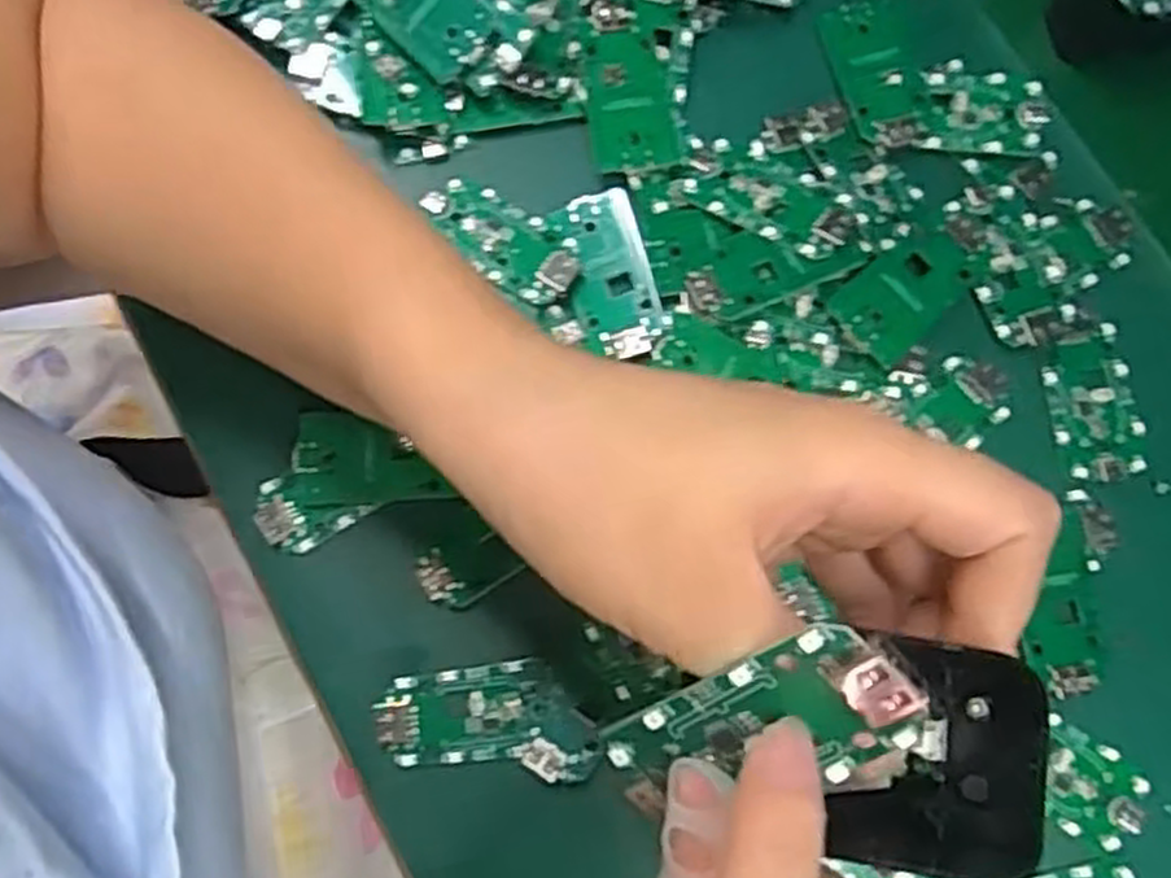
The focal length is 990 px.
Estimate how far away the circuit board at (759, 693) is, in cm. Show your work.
Opposite edges: (634, 794), (900, 665)
Actual size ≈ 5.4 cm
Size in pixels = √((900 - 634)² + (794 - 665)²) = 296 px
Depth = focal length × actual size / size in pixels = 990 × 5.4 / 296 = 18.1 cm
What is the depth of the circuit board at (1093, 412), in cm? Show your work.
Opposite edges: (1070, 333), (1112, 482)
Actual size ≈ 5.5 cm
Size in pixels = √((1112 - 1070)² + (482 - 333)²) = 155 px
Depth = focal length × actual size / size in pixels = 990 × 5.5 / 155 = 35.1 cm
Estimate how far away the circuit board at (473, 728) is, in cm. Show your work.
Opposite edges: (372, 708), (597, 731)
Actual size ≈ 7.5 cm
Size in pixels = √((597 - 372)² + (731 - 708)²) = 226 px
Depth = focal length × actual size / size in pixels = 990 × 7.5 / 226 = 32.9 cm
